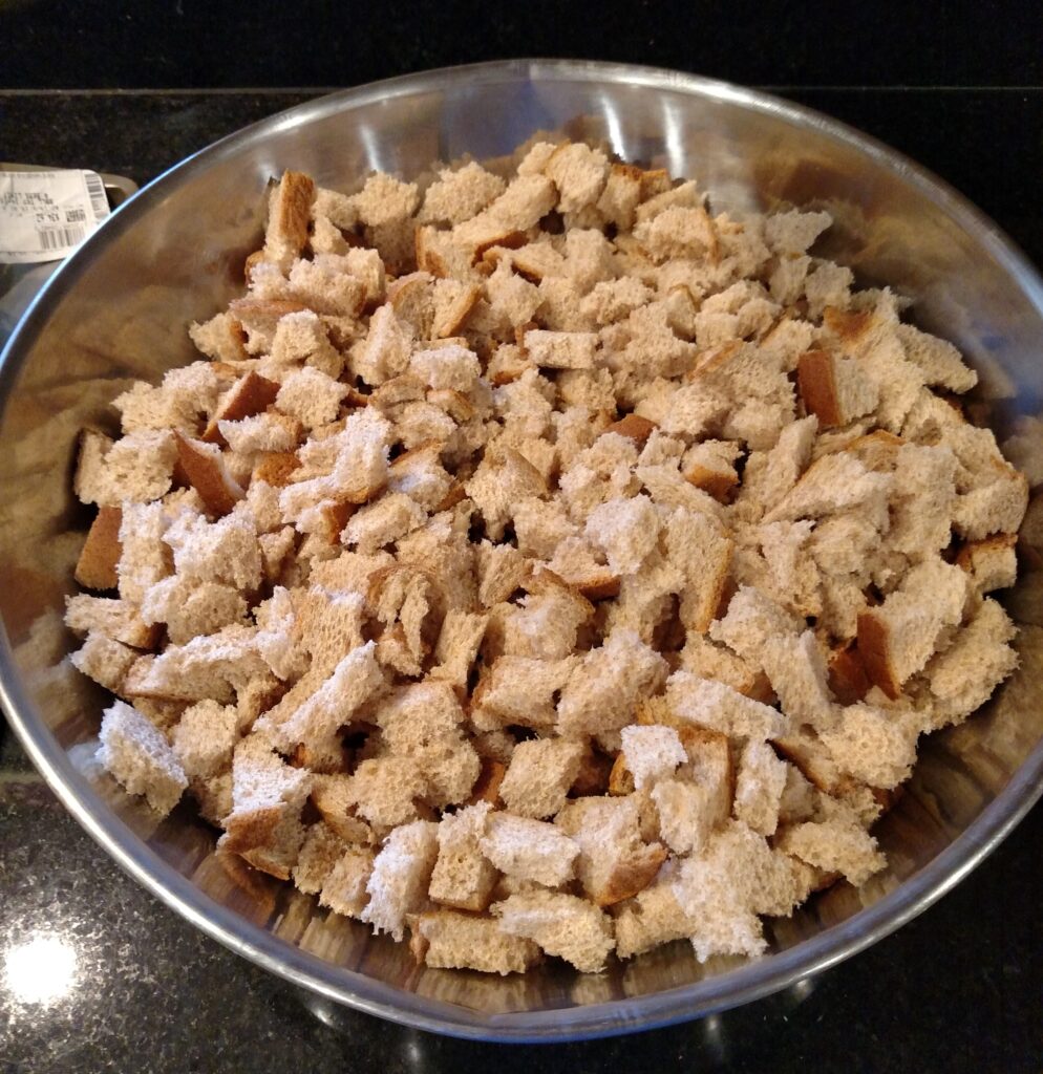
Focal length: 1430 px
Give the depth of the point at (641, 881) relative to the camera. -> ~40.7 centimetres
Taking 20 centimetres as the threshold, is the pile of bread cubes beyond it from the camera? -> Yes
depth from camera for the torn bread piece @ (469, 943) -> ~41.0 centimetres
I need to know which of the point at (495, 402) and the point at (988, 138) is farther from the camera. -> The point at (988, 138)
